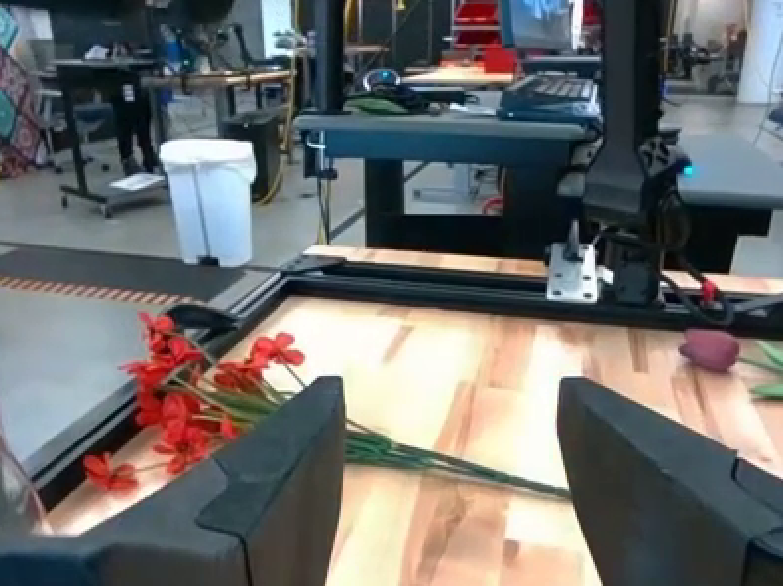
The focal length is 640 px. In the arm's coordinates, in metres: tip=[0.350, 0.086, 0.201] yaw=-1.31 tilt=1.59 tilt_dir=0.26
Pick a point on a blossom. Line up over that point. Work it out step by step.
Blossom: pixel (110, 476)
Spot straight below the gripper: below the image
Gap right in the image ≈ -0.196 m
Gap up in the image ≈ 0.249 m
Image right, in the arm's axes = (cos(yaw), sin(yaw)) = (cos(-1.31), sin(-1.31)) = (0.258, -0.966)
Image up, in the arm's axes = (-sin(yaw), cos(yaw)) = (0.966, 0.258)
Move = gap right × image right + gap up × image up = -0.196 × (0.258, -0.966) + 0.249 × (0.966, 0.258) = (0.190, 0.254) m
Target = tip + move = (0.350, 0.086) + (0.190, 0.254) = (0.540, 0.340) m
Length of the move = √(0.190² + 0.254²) = 0.317 m
Lined up before the move (within 0.02 m)? 0.317 ≥ 0.02, so no
